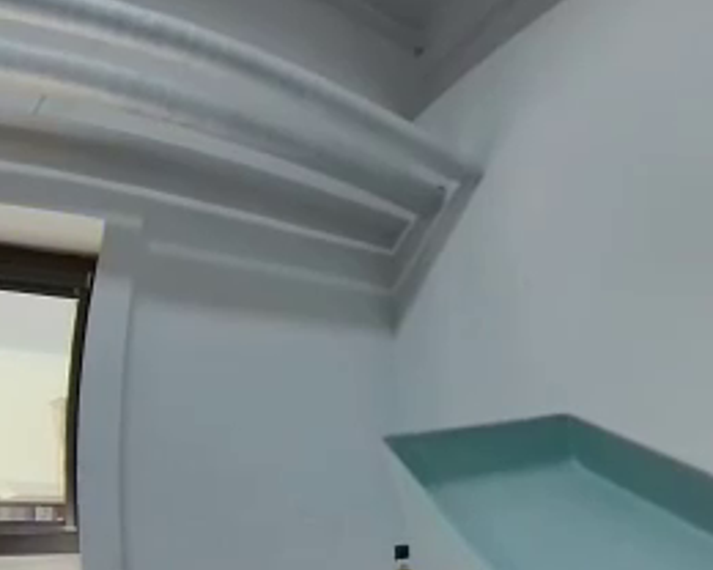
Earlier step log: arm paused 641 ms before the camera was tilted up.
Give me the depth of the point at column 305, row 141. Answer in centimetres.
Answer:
128.1cm
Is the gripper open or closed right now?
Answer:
Can't tell, no gripper visible
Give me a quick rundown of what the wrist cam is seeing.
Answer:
The view is tilted up at the corner of a room with pale walls and layered molding near the ceiling. There's a dark-framed window at the left edge and a teal, tray-like recessed shape at the lower right.
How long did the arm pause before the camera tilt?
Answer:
The arm paused for 641 ms.
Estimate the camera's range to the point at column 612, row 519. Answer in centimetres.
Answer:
18.7cm
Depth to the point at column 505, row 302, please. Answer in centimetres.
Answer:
114.7cm
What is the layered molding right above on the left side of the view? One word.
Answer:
Window
